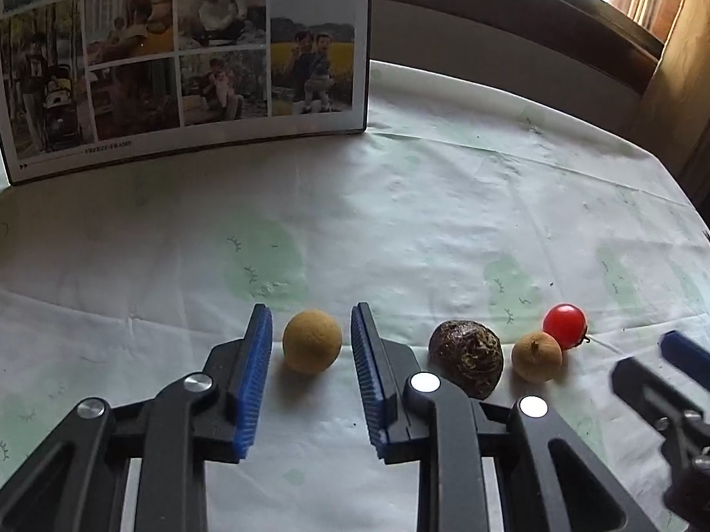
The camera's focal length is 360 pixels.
how wide the tan round fruit at (312,341) is?
A) 0.047 m
B) 0.025 m
C) 0.013 m
D) 0.090 m
B
Which is the more faraway one, the photo board or the dark brown wrinkled fruit at (467,357)?
A) the dark brown wrinkled fruit
B) the photo board
B
Looking at this photo, what's the depth of the red tomato?
A) 0.158 m
B) 0.078 m
A
Let me know the depth of the tan round fruit at (312,341).
A) 0.205 m
B) 0.142 m
B
